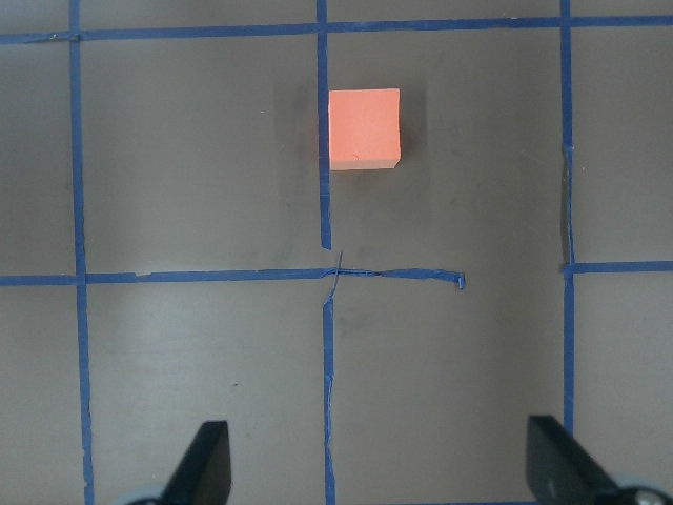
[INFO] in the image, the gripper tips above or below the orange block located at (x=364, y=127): below
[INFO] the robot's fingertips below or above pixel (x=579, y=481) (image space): above
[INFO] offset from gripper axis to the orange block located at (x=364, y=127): 0.8 centimeters to the right, 13.9 centimeters up
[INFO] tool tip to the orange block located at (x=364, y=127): 30.9 centimeters
